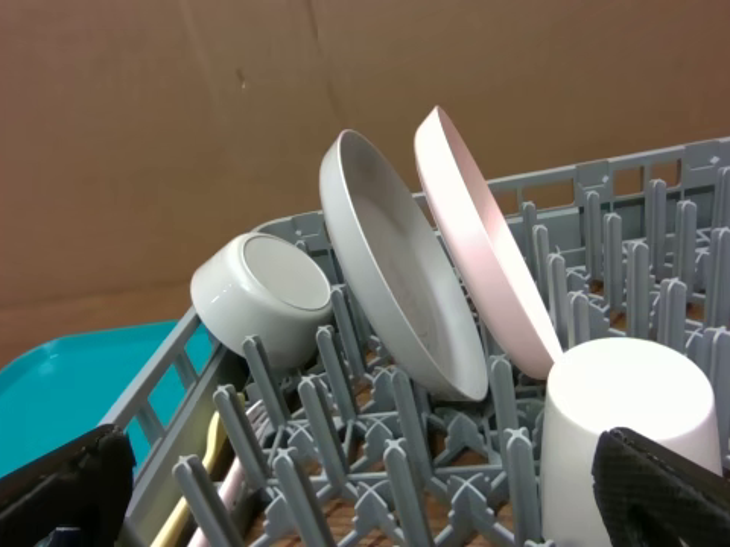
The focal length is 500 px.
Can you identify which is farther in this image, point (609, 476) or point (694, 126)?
point (694, 126)

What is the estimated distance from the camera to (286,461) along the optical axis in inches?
8.76

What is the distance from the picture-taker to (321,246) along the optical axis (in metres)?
0.52

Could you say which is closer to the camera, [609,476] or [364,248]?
[609,476]

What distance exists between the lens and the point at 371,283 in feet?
0.77

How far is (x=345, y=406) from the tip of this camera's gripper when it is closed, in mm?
255

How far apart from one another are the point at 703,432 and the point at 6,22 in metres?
0.78

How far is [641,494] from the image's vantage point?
8.1 centimetres

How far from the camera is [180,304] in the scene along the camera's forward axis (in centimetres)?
64.9

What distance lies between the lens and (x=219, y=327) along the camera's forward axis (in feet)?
1.17

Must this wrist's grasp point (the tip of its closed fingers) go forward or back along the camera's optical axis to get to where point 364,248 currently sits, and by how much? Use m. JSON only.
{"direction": "forward", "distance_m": 0.137}

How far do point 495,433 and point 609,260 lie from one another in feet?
0.69

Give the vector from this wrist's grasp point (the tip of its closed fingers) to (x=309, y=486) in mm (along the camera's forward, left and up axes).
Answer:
(137, 25, -66)

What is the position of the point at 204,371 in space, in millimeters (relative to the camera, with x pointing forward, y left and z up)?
(361, 118, -72)

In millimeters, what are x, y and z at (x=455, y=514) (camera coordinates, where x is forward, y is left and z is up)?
(255, -47, -125)

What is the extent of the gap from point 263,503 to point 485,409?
0.15m

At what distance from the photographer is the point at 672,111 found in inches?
20.31

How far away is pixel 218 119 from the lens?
0.60 metres

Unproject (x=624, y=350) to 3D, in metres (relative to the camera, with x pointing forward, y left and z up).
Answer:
(0.202, -0.106, -0.032)

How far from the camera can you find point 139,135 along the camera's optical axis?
62.2cm

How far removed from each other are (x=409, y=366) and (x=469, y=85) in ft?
1.29

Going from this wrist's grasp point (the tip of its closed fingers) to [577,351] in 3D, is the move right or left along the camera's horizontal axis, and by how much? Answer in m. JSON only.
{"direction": "right", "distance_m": 0.090}

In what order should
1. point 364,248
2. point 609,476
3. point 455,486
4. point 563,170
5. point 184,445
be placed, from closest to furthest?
point 609,476 < point 364,248 < point 455,486 < point 184,445 < point 563,170

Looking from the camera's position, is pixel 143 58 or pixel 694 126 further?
pixel 143 58

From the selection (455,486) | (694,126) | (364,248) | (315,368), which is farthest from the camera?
(694,126)

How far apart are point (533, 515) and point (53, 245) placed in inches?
29.75

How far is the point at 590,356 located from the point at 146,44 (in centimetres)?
58.7
